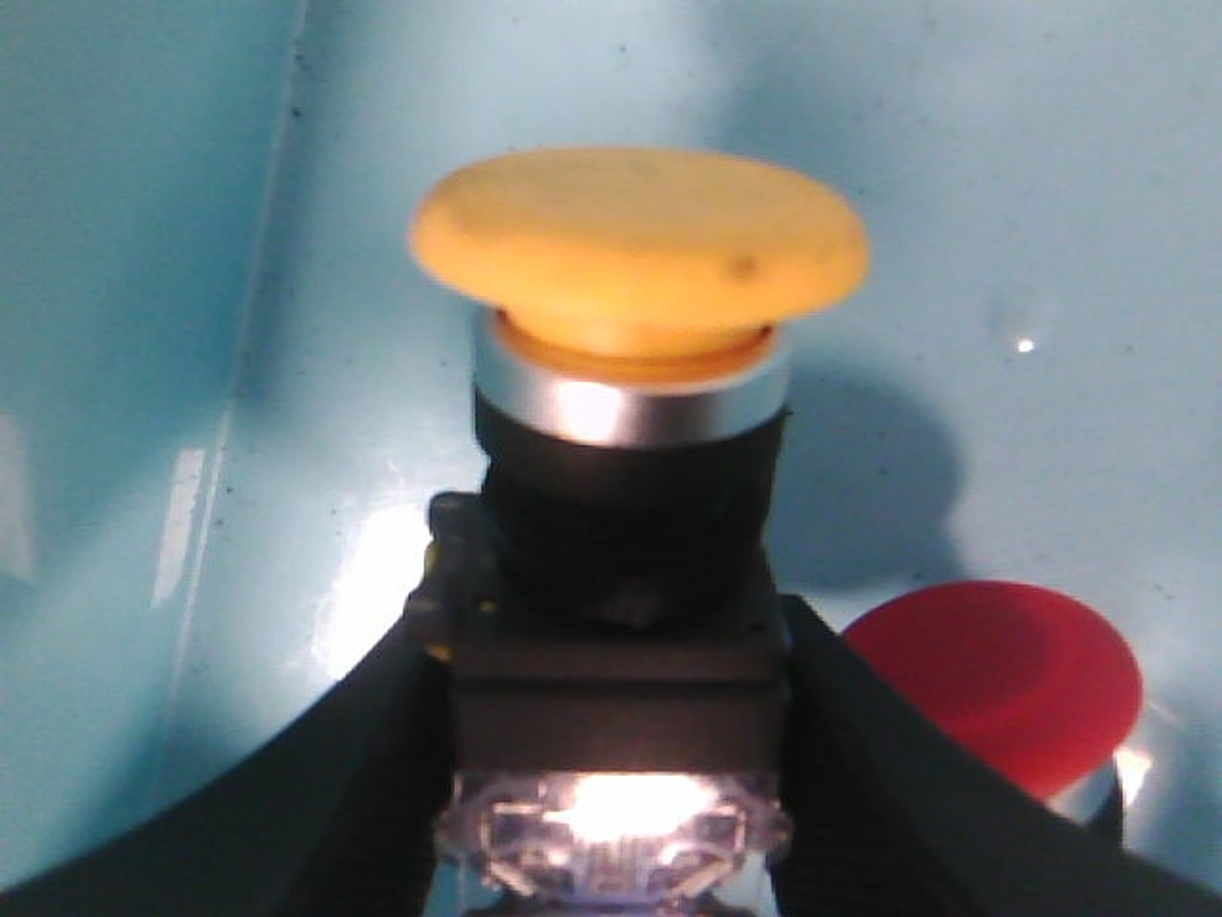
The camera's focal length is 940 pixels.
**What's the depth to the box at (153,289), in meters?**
roughly 0.124m

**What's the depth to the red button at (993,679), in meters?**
roughly 0.116m

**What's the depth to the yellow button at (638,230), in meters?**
roughly 0.073m

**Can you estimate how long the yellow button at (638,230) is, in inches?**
roughly 1.5in

